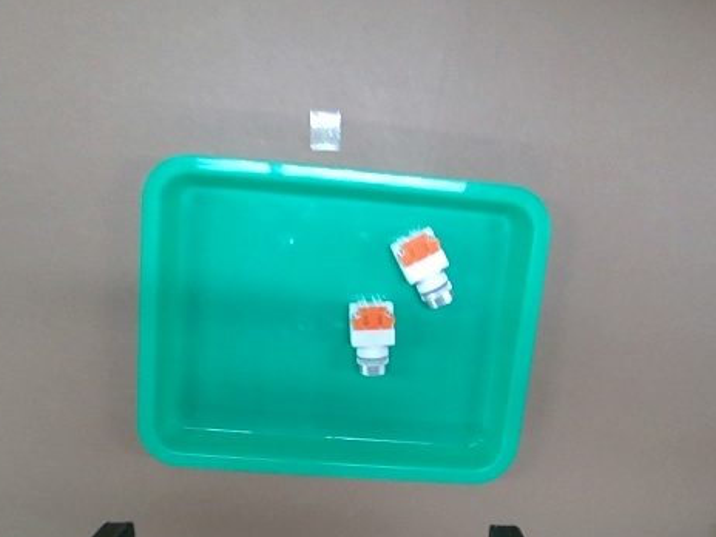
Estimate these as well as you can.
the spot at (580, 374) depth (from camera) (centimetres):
54.4
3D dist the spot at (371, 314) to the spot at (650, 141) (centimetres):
28.2
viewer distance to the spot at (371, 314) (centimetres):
49.9
